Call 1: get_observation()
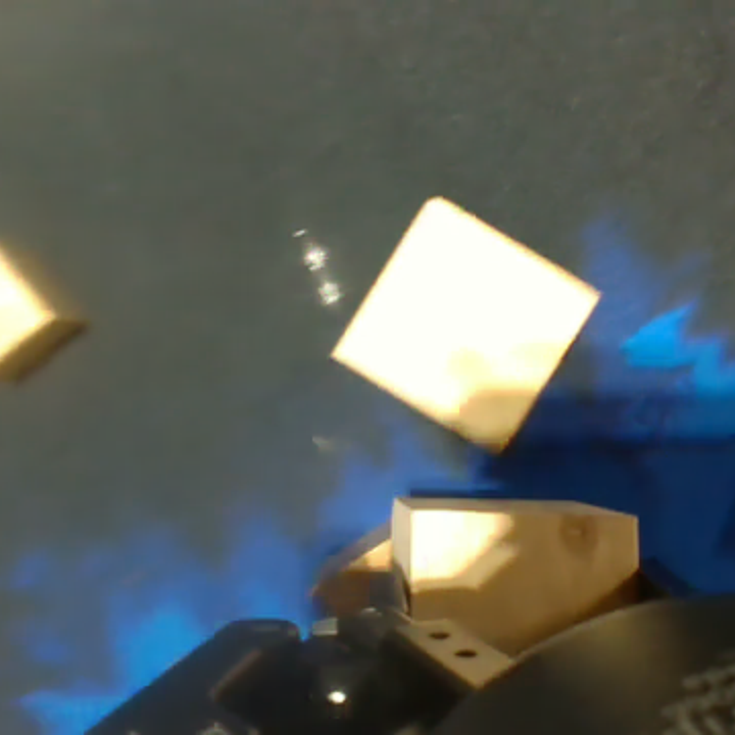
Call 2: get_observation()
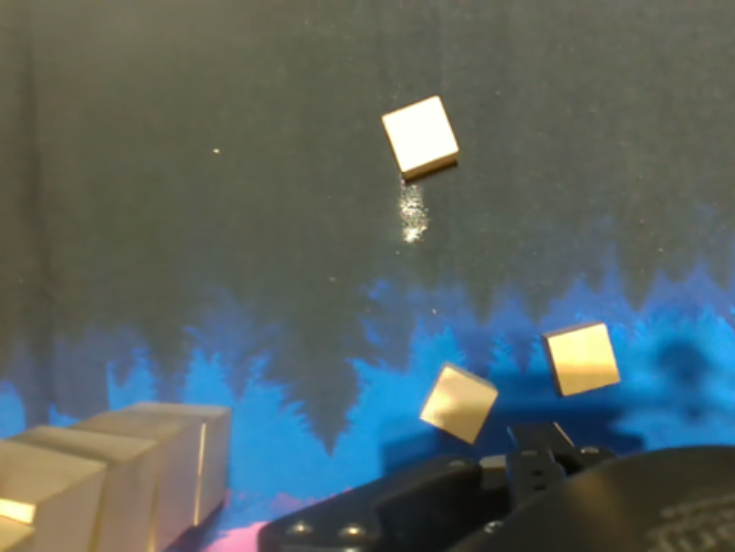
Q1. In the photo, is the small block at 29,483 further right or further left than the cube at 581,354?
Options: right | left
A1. left

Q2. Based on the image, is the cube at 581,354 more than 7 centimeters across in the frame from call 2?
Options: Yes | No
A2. No

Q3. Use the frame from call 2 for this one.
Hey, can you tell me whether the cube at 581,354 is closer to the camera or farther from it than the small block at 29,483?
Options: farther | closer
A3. farther

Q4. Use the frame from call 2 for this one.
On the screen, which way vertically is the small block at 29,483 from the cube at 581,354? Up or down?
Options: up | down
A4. down

